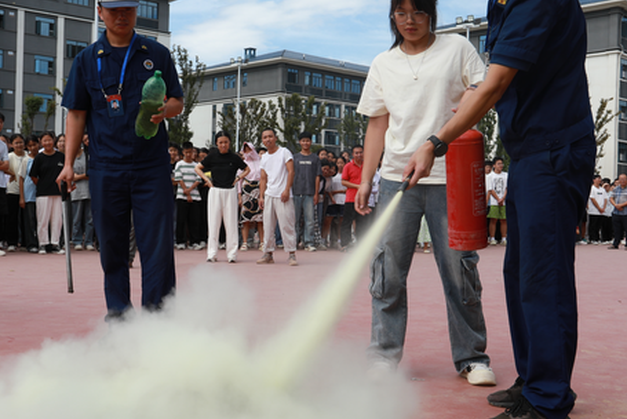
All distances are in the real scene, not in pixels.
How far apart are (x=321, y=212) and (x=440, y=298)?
960 cm

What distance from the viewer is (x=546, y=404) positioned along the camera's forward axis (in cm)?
329

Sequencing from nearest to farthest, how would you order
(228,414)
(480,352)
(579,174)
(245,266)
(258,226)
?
1. (228,414)
2. (579,174)
3. (480,352)
4. (245,266)
5. (258,226)

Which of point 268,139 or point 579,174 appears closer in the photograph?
point 579,174

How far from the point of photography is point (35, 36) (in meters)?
59.6

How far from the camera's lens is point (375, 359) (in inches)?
169

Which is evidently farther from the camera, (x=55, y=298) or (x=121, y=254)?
(x=55, y=298)

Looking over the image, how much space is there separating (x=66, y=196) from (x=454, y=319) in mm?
2610

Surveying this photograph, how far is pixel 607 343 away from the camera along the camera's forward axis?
18.5 ft

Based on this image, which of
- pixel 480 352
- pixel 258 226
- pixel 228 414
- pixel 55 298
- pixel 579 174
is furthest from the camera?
pixel 258 226

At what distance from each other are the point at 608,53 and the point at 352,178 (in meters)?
58.4

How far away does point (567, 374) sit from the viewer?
3.35 metres

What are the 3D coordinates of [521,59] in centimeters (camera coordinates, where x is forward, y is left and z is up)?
(326, -87, 63)

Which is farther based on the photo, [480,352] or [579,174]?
[480,352]

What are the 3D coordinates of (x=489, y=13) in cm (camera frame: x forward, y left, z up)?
(350, -79, 89)

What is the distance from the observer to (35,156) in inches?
527

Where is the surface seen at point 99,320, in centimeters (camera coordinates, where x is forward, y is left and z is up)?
(581, 169, -88)

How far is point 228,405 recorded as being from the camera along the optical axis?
8.37 feet

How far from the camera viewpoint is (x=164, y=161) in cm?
459

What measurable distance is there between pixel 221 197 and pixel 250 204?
3085 millimetres

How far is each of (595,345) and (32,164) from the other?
33.4 feet

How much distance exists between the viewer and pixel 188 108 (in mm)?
36528

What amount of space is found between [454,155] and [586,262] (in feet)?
39.8
